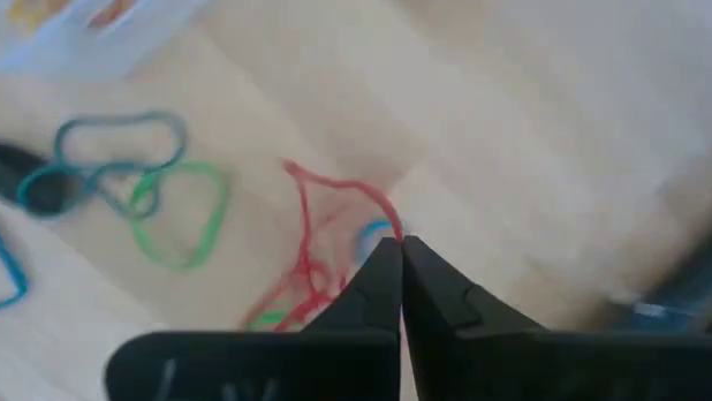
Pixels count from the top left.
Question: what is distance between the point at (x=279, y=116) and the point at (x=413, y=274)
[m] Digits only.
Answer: 0.16

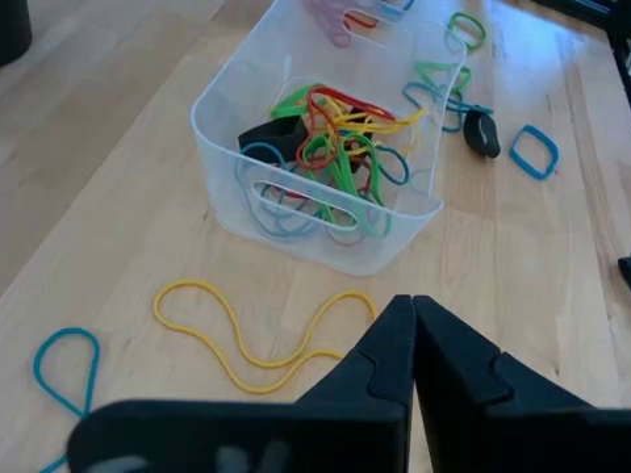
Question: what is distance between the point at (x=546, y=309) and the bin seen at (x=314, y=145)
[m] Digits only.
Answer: 0.21

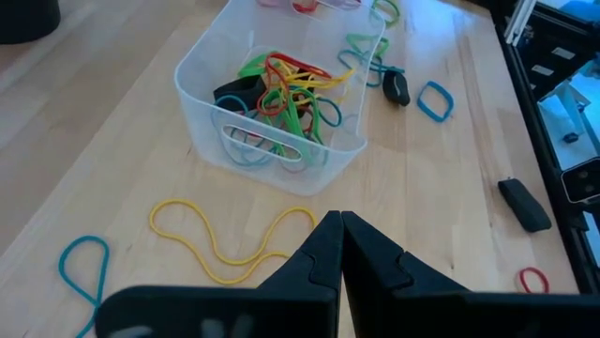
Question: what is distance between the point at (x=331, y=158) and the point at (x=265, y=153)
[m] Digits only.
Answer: 0.05

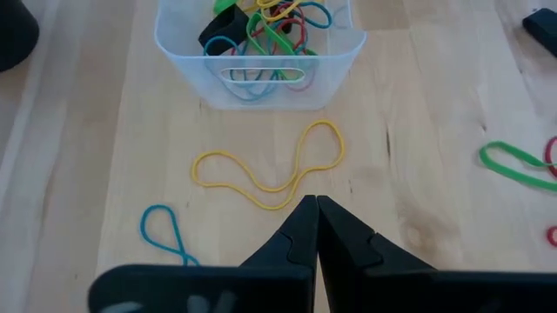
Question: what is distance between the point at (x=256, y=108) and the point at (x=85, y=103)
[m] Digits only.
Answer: 0.16

